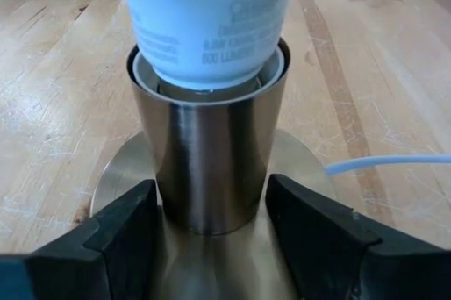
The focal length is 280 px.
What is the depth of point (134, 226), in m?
0.07
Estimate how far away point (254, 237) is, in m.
0.10
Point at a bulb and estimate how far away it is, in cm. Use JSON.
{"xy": [208, 29], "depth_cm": 5.4}
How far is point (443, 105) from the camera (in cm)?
15.2
